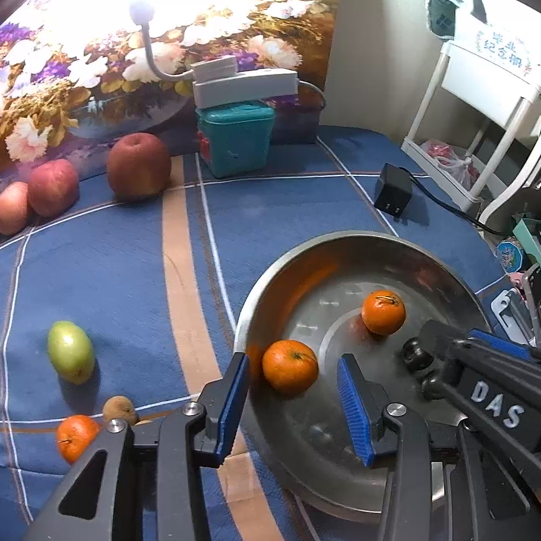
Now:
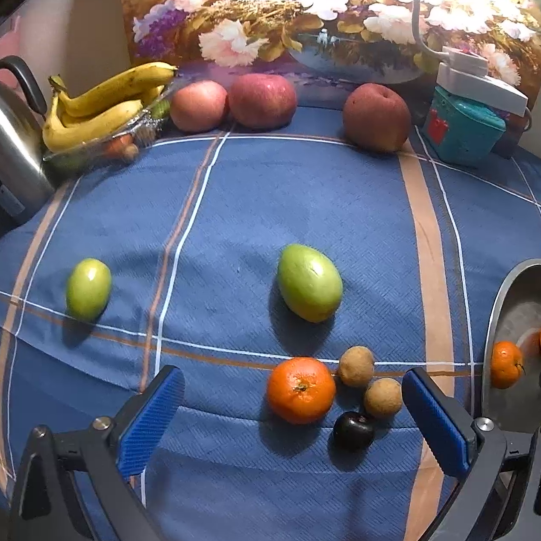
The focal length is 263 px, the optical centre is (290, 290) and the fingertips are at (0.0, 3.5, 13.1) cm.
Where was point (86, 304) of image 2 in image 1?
out of view
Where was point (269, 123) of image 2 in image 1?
[58, 208]
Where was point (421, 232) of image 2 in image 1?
[171, 267]
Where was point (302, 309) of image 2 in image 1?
[65, 376]
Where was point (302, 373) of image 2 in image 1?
[68, 429]
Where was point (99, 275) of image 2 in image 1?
out of view
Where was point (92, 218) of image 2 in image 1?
out of view
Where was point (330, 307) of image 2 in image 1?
[76, 369]
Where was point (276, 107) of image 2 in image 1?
[57, 192]
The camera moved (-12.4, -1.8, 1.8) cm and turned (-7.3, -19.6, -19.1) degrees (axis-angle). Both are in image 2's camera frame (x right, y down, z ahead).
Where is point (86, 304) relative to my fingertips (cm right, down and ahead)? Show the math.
Match in image 1: out of view, so can't triangulate
Estimated depth ≈ 15.5 cm
Right of the camera ≈ -15.5 cm
Down from the camera ≈ 1.0 cm
Offset = (right, down, depth) − fingertips = (-15.5, 1.0, 15.5) − (0.0, 3.5, 13.1) = (-15.5, -2.5, 2.4) cm
Would the fingertips close on that exact spot? no
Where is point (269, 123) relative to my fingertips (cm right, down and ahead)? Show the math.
Match in image 1: (58, 208)
Lens distortion: too large to triangulate
Estimated depth ≈ 24.6 cm
Right of the camera ≈ -2.3 cm
Down from the camera ≈ -18.4 cm
Offset = (right, down, depth) − fingertips = (-2.3, -18.4, 24.6) − (0.0, 3.5, 13.1) = (-2.3, -21.9, 11.5) cm
Would the fingertips close on that exact spot? no
